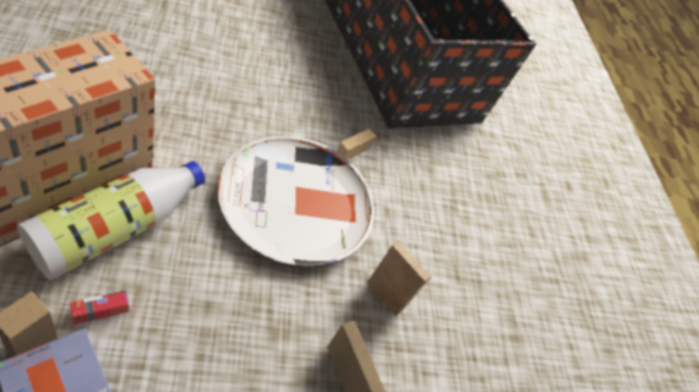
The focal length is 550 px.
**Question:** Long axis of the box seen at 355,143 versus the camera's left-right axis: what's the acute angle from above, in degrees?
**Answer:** 43

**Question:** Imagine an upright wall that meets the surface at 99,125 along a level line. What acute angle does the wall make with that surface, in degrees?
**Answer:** 0

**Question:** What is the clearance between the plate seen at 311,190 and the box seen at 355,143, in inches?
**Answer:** 0.3

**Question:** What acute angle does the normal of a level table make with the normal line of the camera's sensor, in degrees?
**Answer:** 41

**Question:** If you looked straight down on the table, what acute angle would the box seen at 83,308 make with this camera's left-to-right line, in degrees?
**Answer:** 24

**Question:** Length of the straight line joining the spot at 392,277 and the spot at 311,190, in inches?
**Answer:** 6.5

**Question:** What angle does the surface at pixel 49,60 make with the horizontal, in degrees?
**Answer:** 0

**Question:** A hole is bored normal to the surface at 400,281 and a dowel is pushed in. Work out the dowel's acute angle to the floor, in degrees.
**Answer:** 0

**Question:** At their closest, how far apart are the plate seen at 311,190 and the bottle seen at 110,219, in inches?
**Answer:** 0.7

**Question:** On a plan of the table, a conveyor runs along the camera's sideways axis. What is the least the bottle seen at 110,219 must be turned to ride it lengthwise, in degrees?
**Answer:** 46

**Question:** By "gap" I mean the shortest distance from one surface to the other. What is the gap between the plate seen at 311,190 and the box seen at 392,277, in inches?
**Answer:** 1.4

